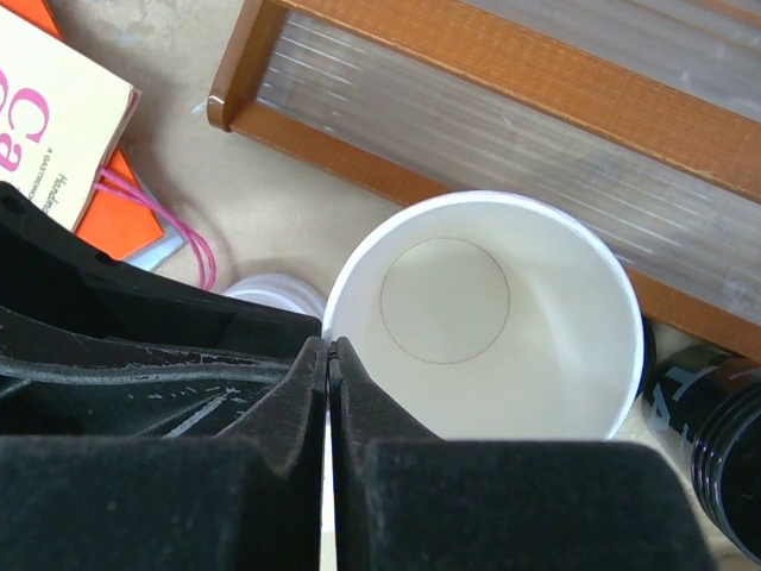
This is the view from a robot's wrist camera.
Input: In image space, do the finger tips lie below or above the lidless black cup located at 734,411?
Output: In the photo, the finger tips are above the lidless black cup located at 734,411.
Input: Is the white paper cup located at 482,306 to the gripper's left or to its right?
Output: Right!
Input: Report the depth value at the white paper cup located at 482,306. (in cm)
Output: Estimated at 20.5 cm.
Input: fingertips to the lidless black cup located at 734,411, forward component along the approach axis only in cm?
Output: 1.7 cm ahead.
